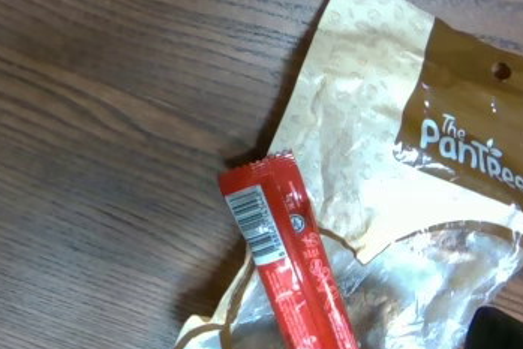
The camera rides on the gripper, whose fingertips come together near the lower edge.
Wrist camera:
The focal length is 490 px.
[request] Forward distance along the approach axis, fingertips to the brown header (cm)?
[reply] 11.2 cm
[request] I'm trying to aim at the brown header — tell me the sideways and up/down shift. In cm, please.
[reply] right: 11.5 cm / up: 0.5 cm
[request] How far must you still advance to be level with the red stick pack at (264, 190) (cm)?
[reply] 10.5 cm
